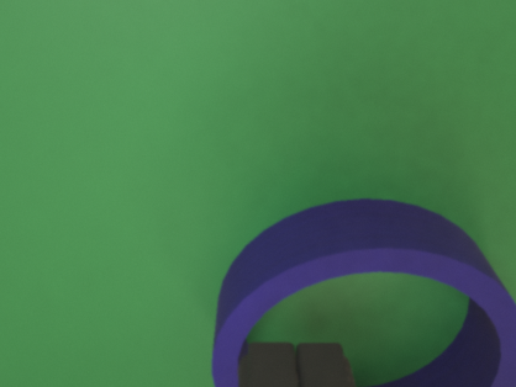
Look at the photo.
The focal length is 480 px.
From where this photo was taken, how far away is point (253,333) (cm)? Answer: 16.9 centimetres, roughly.
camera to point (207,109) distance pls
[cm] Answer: 12.7 centimetres or so.
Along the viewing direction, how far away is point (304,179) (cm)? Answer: 13.8 centimetres.
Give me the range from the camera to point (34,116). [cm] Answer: The depth is 12.8 centimetres.
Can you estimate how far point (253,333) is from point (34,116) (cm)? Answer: Approximately 10.0 centimetres.
